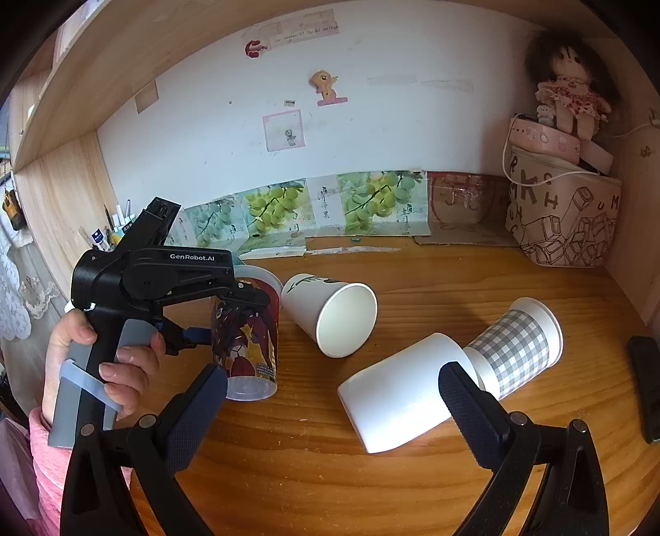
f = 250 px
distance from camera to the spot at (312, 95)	0.33 m
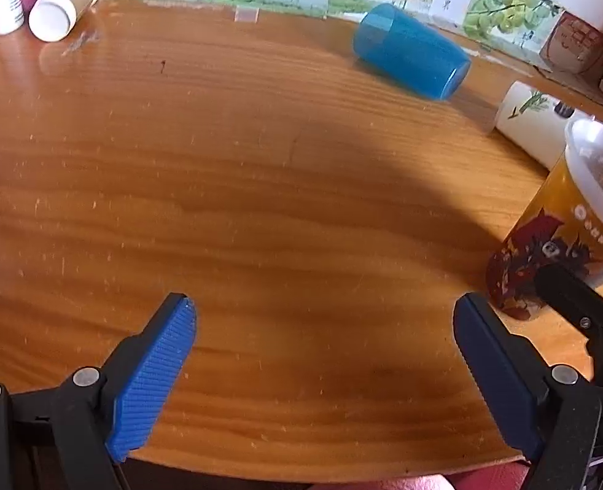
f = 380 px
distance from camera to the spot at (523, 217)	0.19 m
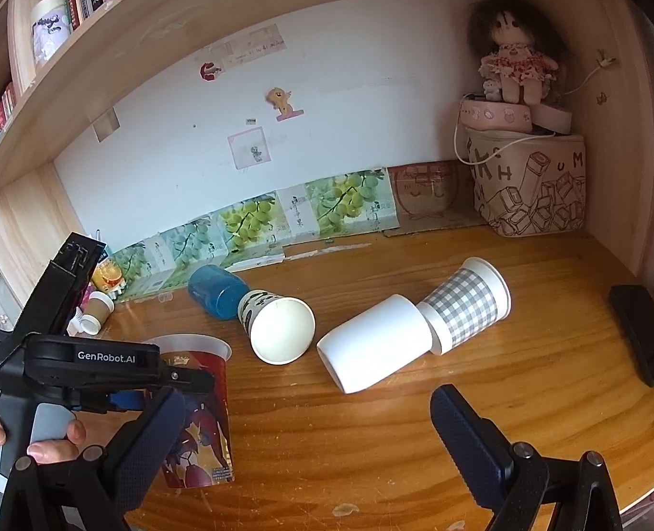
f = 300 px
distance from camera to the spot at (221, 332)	0.39 m
